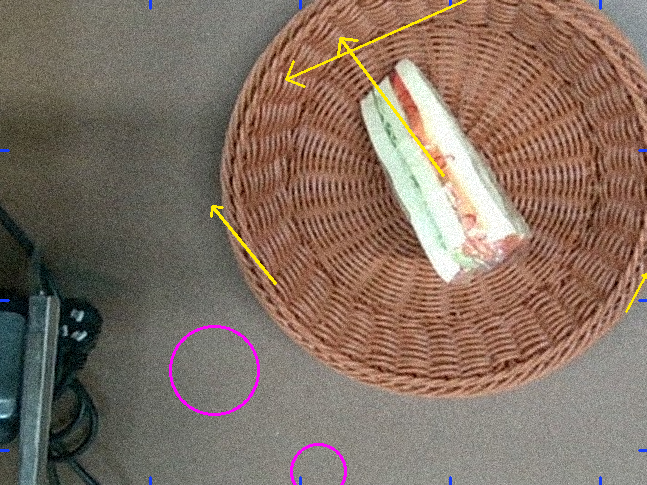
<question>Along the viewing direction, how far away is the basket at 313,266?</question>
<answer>52.5 centimeters</answer>
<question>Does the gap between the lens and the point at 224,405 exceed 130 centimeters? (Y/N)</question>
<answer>N</answer>
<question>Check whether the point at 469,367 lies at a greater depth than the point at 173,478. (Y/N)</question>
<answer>N</answer>
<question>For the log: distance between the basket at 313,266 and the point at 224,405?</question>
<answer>14.9 centimeters</answer>
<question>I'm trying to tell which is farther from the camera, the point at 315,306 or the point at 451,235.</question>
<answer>the point at 315,306</answer>
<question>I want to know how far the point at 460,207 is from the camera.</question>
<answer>39.6 centimeters</answer>
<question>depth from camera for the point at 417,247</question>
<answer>51.1 centimeters</answer>
